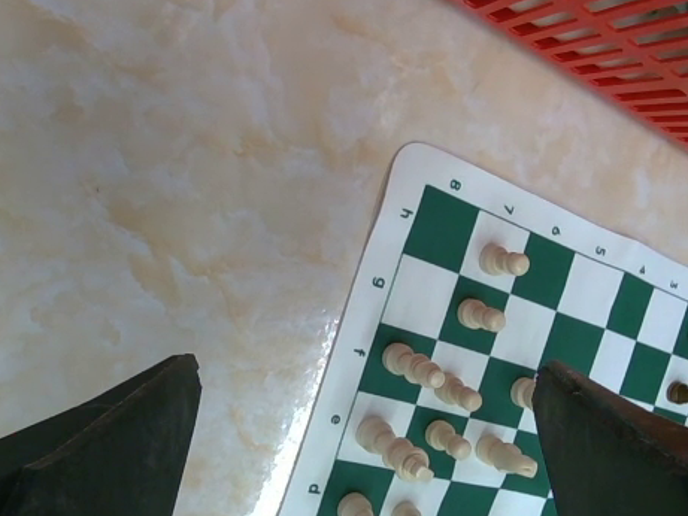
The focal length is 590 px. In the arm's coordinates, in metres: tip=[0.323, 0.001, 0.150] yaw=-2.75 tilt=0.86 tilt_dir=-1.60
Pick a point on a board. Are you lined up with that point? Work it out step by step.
Board: pixel (605, 306)
Spot straight below the gripper: (240, 314)
Offset right in the image ≈ 0.226 m
Offset up in the image ≈ -0.007 m
Image right, in the arm's axes = (cos(yaw), sin(yaw)) = (cos(-2.75), sin(-2.75)) = (-0.924, -0.382)
Image up, in the arm's axes = (-sin(yaw), cos(yaw)) = (0.382, -0.924)
Move = offset right · image right + offset up · image up = 0.226 · (-0.924, -0.382) + (-0.007) · (0.382, -0.924) = (-0.211, -0.080) m
New position = tip + move = (0.323, 0.001) + (-0.211, -0.080) = (0.112, -0.079) m
Distance to move = √((-0.211)² + (-0.080)²) = 0.226 m
Lined up (within 0.02 m)? 0.226 ≥ 0.02, so no
